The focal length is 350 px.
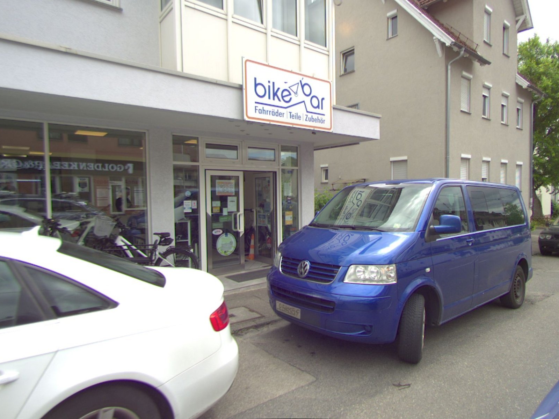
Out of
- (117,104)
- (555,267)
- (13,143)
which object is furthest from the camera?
(13,143)

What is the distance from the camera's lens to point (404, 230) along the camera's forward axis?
138 inches

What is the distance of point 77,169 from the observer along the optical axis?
10.4 m

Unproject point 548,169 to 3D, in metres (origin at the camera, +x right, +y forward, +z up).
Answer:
(21.52, 26.76, 3.09)

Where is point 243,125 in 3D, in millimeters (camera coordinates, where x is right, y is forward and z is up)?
(-656, 6414, 1495)

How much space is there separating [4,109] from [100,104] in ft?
4.60

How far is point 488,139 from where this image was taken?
13903 mm

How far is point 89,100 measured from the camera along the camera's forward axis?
4333 millimetres

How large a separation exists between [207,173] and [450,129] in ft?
30.2

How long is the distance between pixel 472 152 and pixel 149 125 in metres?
12.0

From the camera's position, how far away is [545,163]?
26445 millimetres

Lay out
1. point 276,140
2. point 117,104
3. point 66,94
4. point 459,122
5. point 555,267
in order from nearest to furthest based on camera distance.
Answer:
point 66,94 < point 117,104 < point 276,140 < point 555,267 < point 459,122

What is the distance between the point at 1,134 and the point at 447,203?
9201mm

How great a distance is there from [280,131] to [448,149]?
7.61 m

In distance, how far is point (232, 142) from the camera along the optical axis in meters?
7.24

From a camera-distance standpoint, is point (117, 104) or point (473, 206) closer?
point (473, 206)

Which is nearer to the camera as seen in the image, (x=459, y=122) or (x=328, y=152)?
(x=459, y=122)

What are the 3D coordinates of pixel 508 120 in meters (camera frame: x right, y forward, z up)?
(10.48, 15.35, 3.93)

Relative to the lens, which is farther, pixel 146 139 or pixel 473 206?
pixel 146 139

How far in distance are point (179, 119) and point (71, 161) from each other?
247 inches

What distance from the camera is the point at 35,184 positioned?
19046 mm

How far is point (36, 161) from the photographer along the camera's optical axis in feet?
47.9

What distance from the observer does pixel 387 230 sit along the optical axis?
11.8ft
